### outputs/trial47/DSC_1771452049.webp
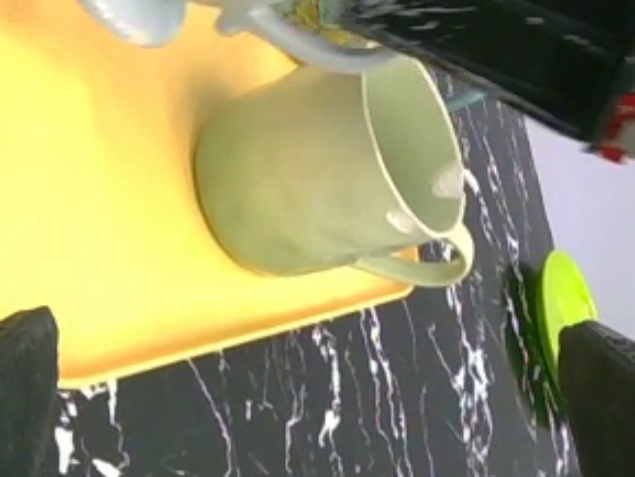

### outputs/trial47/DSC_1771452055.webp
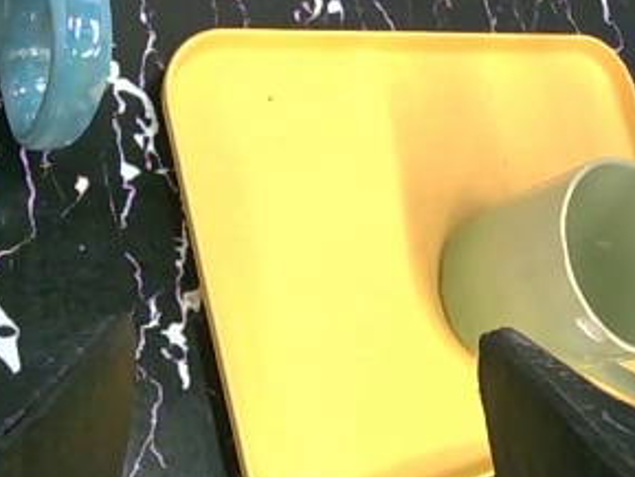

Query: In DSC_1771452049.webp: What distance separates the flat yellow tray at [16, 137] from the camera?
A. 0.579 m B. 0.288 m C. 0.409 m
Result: B. 0.288 m
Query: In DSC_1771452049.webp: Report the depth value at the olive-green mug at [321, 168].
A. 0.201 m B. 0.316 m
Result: B. 0.316 m
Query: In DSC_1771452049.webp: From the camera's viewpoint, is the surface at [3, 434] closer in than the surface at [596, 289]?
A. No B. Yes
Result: B. Yes
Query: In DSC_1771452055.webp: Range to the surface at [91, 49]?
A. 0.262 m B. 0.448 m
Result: A. 0.262 m
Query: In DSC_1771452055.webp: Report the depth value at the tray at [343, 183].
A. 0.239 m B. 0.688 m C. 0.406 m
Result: C. 0.406 m
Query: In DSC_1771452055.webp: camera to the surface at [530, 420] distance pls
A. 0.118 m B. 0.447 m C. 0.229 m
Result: A. 0.118 m
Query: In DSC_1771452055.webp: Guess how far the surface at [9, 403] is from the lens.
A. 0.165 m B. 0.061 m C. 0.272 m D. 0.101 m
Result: D. 0.101 m
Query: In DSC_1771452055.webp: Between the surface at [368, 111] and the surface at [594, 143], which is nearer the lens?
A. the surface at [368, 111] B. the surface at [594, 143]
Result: A. the surface at [368, 111]
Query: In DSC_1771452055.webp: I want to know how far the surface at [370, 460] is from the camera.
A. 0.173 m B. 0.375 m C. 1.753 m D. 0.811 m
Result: B. 0.375 m
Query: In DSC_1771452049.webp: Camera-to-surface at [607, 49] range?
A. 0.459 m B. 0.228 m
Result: B. 0.228 m
